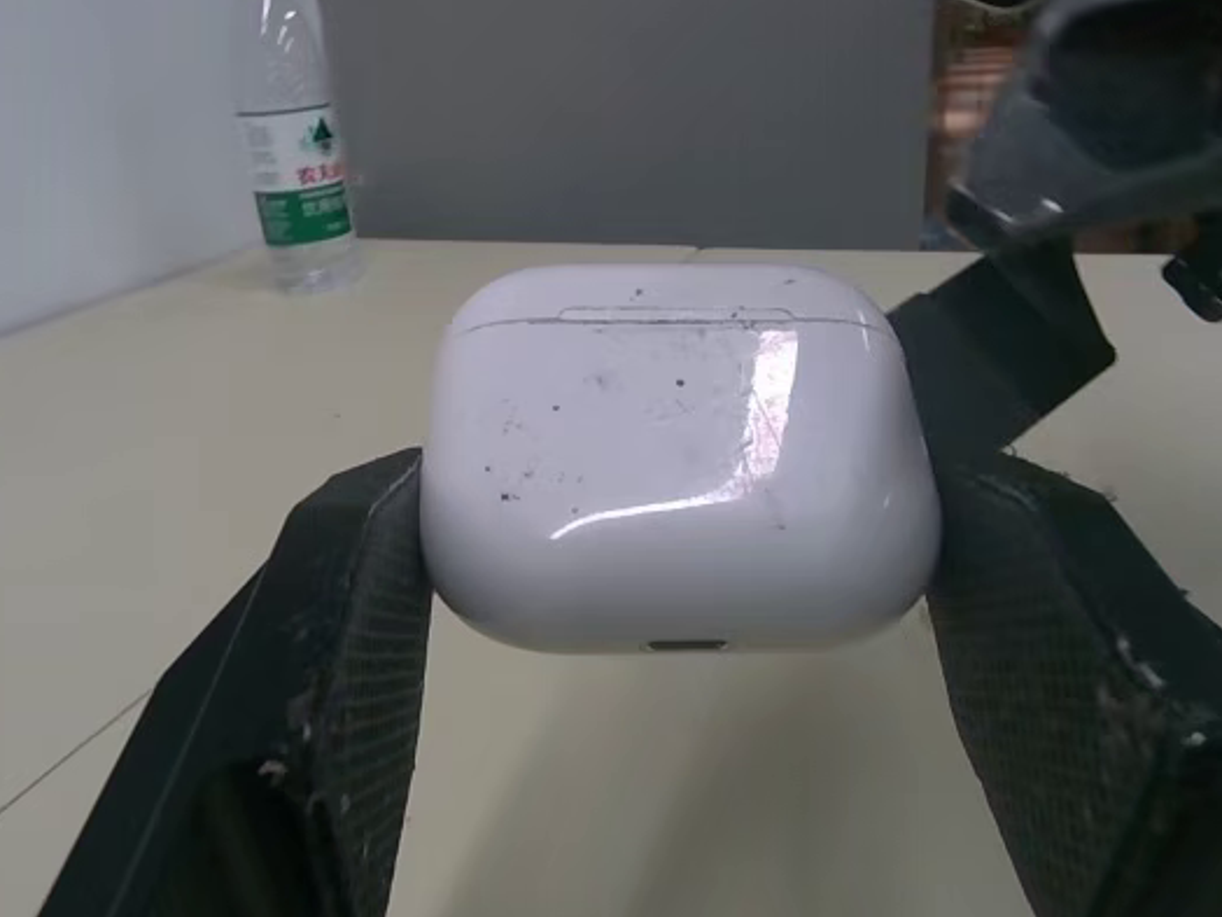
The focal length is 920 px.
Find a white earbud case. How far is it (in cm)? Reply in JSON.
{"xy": [682, 456], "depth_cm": 8.3}
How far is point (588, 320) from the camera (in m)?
0.09
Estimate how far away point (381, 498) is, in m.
0.08
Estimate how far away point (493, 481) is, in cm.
8.3
